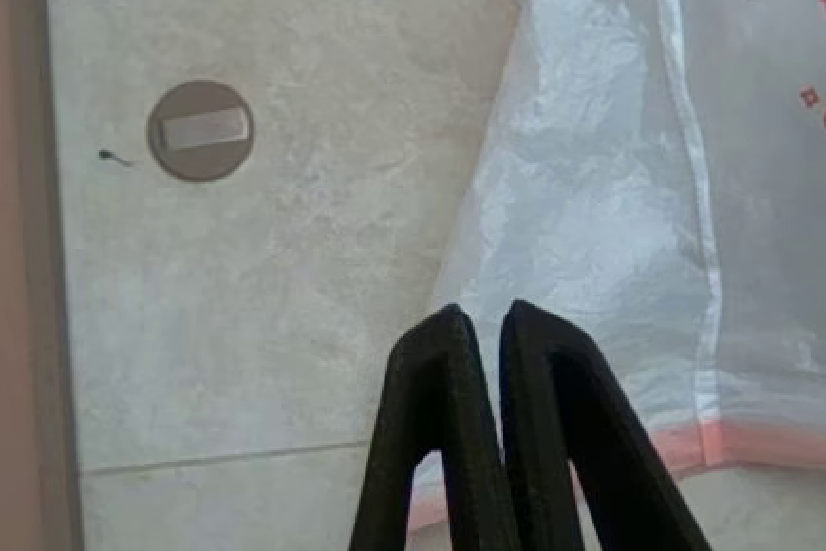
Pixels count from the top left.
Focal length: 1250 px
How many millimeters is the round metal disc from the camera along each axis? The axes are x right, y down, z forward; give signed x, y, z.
(-101, -159, 701)
